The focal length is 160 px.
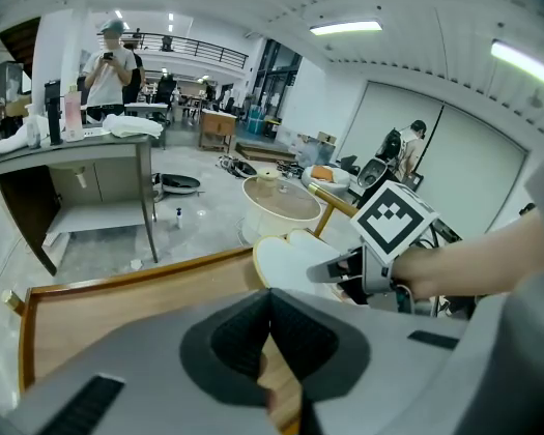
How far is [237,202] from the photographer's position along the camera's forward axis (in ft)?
5.485

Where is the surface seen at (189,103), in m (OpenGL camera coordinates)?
(-2.455, 3.428, -3.661)

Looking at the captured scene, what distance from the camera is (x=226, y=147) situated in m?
3.039

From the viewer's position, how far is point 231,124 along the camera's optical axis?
8.608 feet

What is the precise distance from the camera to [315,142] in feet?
10.704

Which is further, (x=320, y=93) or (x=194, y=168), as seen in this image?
(x=320, y=93)

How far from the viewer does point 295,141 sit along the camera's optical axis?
3.868 metres

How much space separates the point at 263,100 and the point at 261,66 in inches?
64.49

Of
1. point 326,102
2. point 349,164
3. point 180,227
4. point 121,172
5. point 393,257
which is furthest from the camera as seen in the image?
point 326,102

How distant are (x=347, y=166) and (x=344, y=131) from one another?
0.992m

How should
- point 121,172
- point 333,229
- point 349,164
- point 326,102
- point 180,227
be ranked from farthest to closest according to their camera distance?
point 326,102 → point 349,164 → point 333,229 → point 180,227 → point 121,172

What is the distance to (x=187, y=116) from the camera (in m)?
3.958

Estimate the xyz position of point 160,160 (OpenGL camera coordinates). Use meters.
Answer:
(-1.689, 0.867, -1.960)

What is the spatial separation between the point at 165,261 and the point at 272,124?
4.993m

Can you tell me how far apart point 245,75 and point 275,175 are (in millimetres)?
6675

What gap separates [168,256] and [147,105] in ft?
8.666

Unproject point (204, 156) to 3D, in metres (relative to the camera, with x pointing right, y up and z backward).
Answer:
(-1.191, 1.077, -2.517)

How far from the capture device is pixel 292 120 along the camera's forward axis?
4098 mm

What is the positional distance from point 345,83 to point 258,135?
282.4 cm

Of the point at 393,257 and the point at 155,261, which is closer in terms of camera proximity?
the point at 393,257

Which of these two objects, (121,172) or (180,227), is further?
(180,227)

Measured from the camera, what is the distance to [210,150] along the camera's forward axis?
2876mm

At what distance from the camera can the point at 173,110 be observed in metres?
3.128
